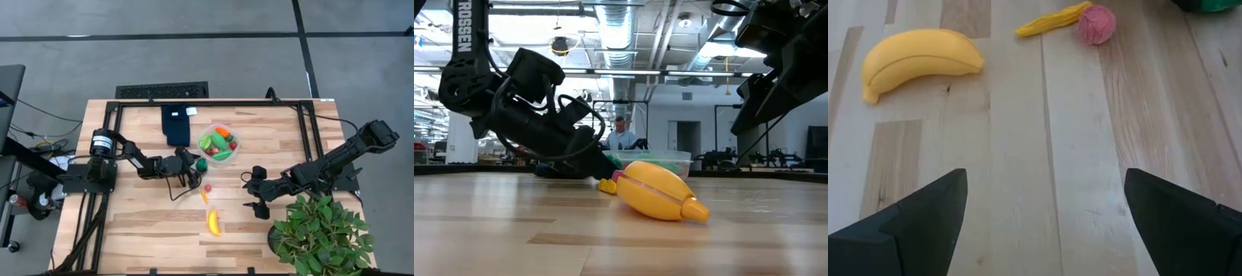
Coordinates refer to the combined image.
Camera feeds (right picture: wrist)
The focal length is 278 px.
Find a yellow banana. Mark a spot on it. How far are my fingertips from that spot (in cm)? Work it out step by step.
Where the fingertips would meet: pixel (1048, 179), depth ≈ 10.9 cm
Yellow banana: pixel (921, 58), depth ≈ 20.0 cm
Forward = object depth − fingertip depth = 20.0 − 10.9 = 9.1 cm
Right of the fingertips ≈ -8.2 cm
Down from the fingertips ≈ -7.2 cm
Straight-line distance = √(forward² + right² + down²) = √(9.1² + (-8.2)² + (-7.2)²) = 14.2 cm
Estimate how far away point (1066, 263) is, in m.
0.166
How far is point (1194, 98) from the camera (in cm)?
20.0
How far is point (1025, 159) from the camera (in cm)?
19.2
